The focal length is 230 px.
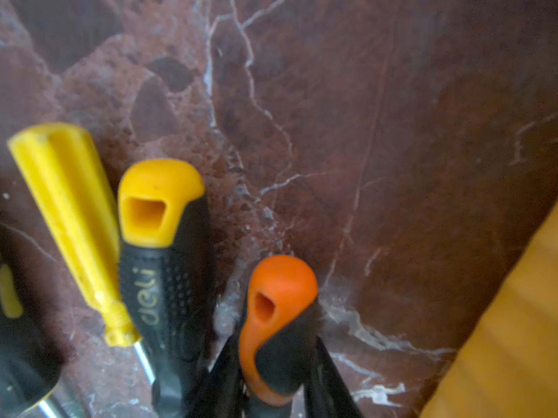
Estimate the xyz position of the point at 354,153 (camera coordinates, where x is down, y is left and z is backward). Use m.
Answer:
(-0.016, -0.024, -0.075)

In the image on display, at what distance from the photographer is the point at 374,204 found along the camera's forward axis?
80 millimetres

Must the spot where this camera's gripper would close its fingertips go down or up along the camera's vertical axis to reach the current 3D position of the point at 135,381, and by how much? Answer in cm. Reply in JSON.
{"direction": "down", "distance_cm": 2.1}

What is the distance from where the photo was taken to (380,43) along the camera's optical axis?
6.7 cm

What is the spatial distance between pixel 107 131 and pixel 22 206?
0.042m

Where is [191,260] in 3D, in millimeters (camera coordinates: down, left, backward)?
(13, 24, -62)

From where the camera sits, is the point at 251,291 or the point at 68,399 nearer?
the point at 251,291

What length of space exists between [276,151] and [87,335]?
0.345 ft

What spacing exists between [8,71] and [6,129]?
0.055ft

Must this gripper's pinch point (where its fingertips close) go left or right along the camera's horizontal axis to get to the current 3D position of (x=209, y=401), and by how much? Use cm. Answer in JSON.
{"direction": "left", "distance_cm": 1.6}

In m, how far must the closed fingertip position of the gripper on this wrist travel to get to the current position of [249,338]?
0.031

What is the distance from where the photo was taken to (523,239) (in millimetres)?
84

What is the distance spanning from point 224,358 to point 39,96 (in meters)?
0.096

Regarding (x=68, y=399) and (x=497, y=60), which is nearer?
(x=497, y=60)

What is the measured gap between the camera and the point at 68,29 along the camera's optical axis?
65mm

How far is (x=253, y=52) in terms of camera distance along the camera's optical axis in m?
0.067

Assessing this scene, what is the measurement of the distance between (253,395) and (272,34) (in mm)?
102

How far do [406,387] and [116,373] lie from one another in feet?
0.416

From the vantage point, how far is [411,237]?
0.083m

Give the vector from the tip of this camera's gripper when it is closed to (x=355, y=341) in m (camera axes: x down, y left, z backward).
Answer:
(-0.001, -0.033, -0.001)

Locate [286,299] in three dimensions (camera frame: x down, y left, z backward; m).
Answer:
(0.023, -0.002, -0.065)

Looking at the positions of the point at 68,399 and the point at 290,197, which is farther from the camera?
the point at 68,399

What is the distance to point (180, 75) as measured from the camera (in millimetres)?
69

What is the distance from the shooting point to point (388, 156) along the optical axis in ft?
0.248

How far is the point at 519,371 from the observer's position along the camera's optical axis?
70 millimetres
